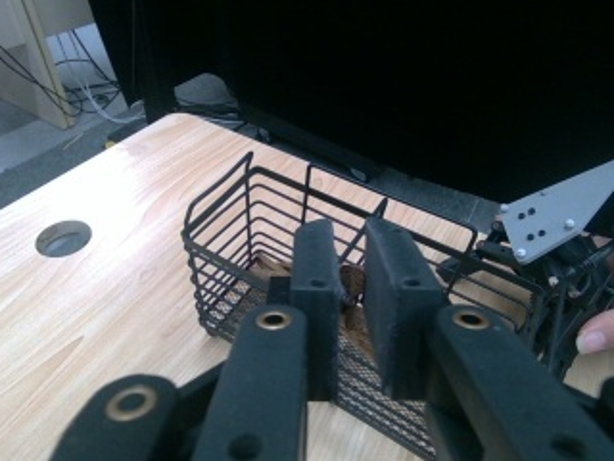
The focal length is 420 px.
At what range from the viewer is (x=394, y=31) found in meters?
1.07

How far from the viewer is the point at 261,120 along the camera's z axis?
60.71 inches

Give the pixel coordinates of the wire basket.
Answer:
(225, 239)

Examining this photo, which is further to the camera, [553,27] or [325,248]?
[553,27]

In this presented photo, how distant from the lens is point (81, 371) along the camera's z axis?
0.31 meters

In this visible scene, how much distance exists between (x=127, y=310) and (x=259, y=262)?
0.12 meters

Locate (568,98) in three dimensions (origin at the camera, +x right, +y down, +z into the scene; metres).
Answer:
(0.586, -0.294, 0.926)

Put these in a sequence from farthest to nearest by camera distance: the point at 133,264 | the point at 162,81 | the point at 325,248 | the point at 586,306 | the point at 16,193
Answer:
the point at 162,81 > the point at 16,193 > the point at 133,264 > the point at 586,306 > the point at 325,248

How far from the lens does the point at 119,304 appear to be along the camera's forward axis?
1.170 ft

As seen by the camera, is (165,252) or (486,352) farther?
(165,252)

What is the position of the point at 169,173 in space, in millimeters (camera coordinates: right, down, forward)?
(-161, -66, 487)

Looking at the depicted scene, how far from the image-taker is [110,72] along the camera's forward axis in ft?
5.97

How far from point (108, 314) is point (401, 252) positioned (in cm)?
32.6

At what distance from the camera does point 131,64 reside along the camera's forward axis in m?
1.36

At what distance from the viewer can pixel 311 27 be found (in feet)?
3.96

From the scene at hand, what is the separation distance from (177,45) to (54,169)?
597mm

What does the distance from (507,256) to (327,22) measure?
1035mm

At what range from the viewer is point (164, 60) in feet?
4.59
